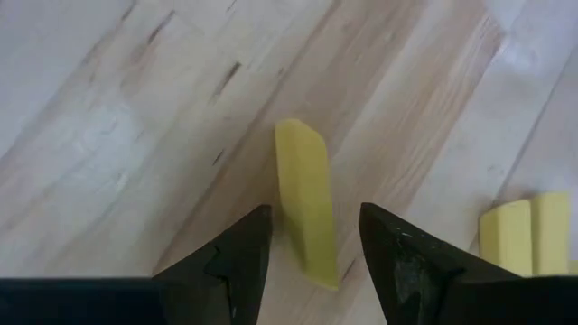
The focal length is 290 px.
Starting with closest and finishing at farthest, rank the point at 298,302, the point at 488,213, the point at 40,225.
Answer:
1. the point at 40,225
2. the point at 298,302
3. the point at 488,213

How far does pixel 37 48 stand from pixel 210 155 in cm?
5.5

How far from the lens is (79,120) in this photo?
8.4 centimetres

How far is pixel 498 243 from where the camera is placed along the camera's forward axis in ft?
0.429

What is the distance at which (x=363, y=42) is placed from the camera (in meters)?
0.111

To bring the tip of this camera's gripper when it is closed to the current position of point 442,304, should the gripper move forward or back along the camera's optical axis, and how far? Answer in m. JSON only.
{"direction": "back", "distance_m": 0.051}

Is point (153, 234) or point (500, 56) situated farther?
point (500, 56)

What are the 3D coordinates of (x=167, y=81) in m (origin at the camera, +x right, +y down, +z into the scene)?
(-0.038, -0.026, 0.090)

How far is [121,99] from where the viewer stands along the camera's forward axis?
0.087 meters

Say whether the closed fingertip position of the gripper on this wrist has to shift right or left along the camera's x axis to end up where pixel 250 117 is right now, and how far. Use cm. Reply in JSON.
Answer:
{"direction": "left", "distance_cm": 2.4}

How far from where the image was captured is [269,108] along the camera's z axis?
102mm

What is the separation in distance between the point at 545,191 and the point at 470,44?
0.090 m

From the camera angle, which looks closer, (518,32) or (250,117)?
(250,117)

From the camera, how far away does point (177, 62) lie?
91 millimetres

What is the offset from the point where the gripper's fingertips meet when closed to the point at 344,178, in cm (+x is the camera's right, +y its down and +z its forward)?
(1.0, -1.4, 0.4)

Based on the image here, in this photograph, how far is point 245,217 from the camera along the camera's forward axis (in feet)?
0.298

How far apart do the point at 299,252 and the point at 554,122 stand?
152mm

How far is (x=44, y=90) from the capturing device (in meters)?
0.081

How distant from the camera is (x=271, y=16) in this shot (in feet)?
0.326

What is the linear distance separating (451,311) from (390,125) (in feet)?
0.251

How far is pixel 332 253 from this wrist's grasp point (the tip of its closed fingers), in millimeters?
14

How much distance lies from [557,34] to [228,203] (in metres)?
0.181

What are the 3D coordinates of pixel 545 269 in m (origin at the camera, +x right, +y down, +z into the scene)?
(0.125, 0.051, 0.142)

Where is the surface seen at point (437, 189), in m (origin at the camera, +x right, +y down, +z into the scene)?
(0.065, 0.010, 0.129)

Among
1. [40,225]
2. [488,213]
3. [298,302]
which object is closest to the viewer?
[40,225]

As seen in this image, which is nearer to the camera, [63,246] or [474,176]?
[63,246]

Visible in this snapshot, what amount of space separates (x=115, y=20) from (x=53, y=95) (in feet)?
0.090
